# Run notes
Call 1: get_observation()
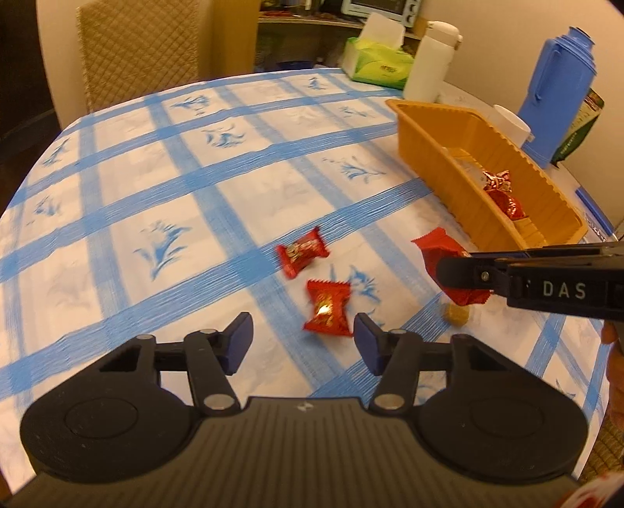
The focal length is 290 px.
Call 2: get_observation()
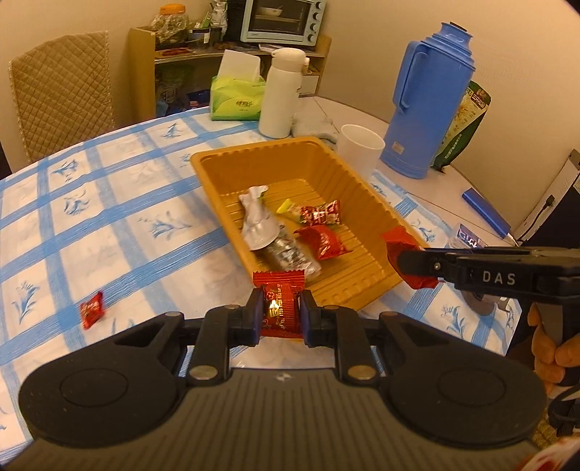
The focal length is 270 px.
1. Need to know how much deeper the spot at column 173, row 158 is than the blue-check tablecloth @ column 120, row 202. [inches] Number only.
3.6
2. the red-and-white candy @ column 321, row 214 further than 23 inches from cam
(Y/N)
N
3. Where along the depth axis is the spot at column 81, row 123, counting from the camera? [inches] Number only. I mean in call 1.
12.7
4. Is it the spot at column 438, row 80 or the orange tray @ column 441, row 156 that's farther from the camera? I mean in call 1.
spot at column 438, row 80
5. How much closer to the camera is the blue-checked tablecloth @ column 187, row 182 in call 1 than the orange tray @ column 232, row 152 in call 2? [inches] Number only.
3.5
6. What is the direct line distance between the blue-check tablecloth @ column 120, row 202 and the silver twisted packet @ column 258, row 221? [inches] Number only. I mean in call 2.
8.3
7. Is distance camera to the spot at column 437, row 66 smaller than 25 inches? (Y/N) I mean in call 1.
Y
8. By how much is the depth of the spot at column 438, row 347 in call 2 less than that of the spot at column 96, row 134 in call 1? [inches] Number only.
9.6
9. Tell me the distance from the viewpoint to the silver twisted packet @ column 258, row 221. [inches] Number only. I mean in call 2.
13.0
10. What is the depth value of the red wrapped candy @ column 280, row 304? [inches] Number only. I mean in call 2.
5.6
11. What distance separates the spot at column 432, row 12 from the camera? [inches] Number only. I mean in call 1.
37.1
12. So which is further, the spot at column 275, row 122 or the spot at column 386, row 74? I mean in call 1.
spot at column 386, row 74
